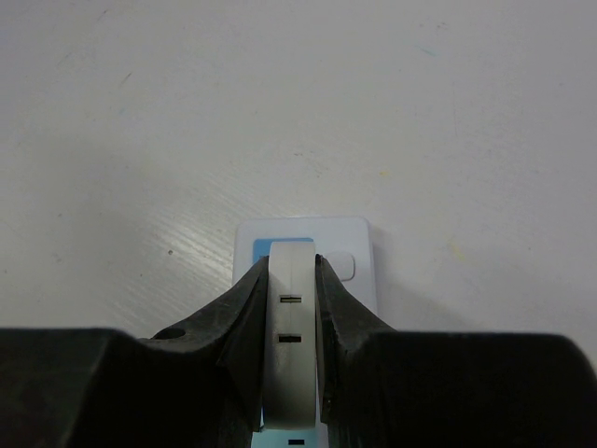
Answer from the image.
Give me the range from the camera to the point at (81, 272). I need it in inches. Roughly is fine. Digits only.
9
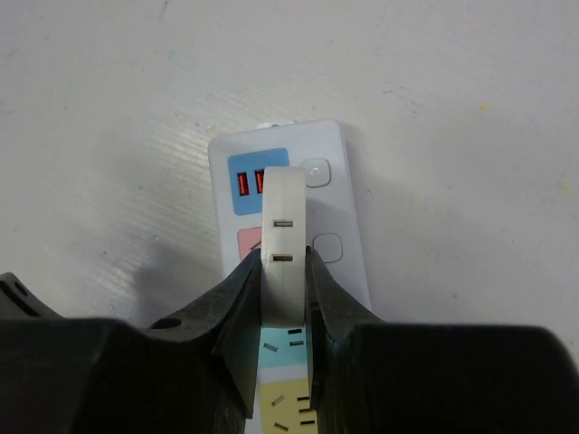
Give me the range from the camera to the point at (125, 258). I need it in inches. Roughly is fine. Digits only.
9
